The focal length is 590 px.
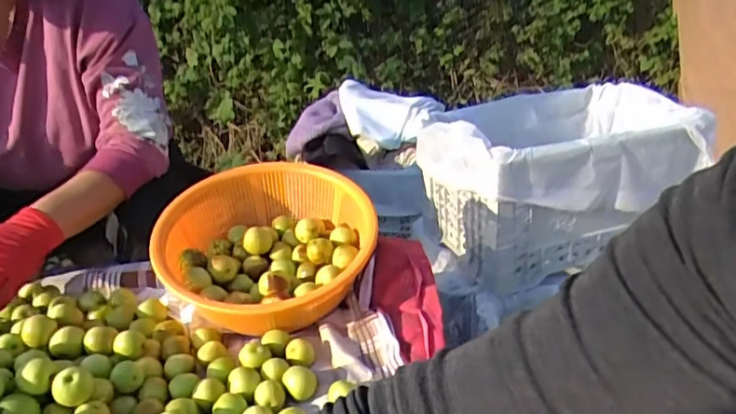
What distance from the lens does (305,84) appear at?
2115 mm

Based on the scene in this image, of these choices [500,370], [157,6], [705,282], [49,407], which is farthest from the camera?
[157,6]

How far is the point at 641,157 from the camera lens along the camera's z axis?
0.95m

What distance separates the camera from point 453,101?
216.9 centimetres

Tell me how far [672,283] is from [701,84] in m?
2.06

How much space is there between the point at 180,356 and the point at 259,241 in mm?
182

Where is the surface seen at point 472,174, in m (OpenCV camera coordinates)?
(0.163, -0.050, 0.917)

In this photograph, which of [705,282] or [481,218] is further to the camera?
[481,218]

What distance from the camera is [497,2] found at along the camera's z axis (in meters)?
2.20

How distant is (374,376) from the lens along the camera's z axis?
0.61m

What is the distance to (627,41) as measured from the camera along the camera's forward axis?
2.19 meters

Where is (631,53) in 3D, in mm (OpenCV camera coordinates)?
(983, -573, 2207)

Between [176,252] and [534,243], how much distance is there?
0.55 meters

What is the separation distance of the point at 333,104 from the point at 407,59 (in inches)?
20.66

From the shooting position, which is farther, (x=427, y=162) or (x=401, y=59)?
(x=401, y=59)

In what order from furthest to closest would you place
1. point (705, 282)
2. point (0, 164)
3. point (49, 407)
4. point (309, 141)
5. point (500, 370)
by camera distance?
point (309, 141)
point (0, 164)
point (49, 407)
point (500, 370)
point (705, 282)

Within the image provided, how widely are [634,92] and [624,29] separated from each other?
1251 millimetres

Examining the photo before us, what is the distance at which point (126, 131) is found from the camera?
2.806 feet

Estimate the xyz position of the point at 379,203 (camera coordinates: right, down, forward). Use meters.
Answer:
(0.030, -0.008, 1.502)

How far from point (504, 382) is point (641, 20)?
2.28 m

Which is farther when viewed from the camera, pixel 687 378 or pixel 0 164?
pixel 0 164

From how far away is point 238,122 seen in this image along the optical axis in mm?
2110

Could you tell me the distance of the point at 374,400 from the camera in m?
0.29
